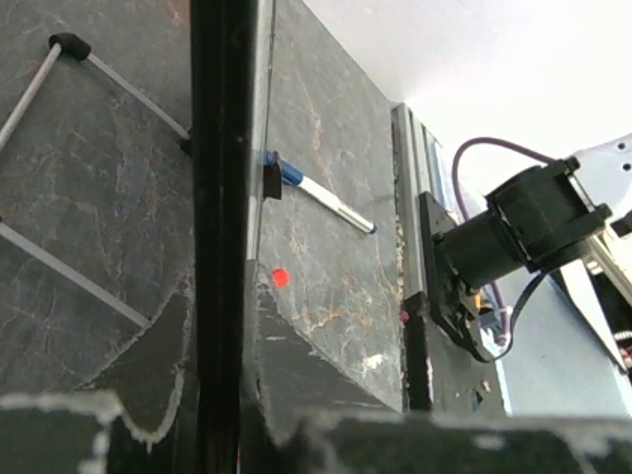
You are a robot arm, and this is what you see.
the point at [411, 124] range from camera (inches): 33.7
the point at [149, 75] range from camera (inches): 15.9
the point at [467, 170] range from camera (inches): 37.8
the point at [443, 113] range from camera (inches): 35.7
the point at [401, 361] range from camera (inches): 19.6
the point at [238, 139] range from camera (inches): 2.5
